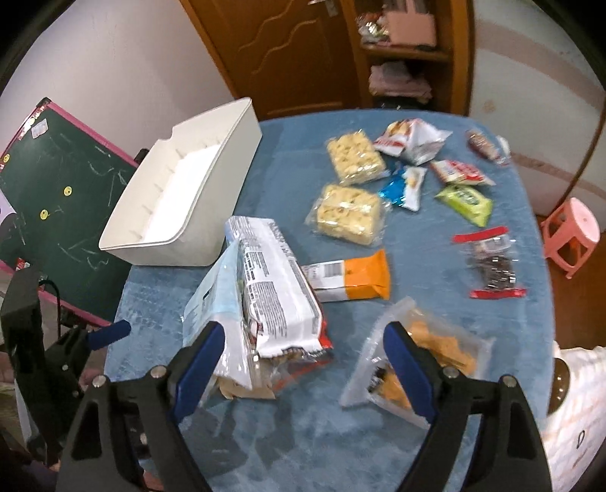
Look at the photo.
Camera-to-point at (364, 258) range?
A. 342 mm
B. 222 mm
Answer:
B
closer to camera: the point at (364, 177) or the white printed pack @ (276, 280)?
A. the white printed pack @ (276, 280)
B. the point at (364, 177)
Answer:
A
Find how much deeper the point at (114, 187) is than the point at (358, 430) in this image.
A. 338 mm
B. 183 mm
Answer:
A
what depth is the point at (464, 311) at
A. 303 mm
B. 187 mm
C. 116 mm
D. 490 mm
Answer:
B
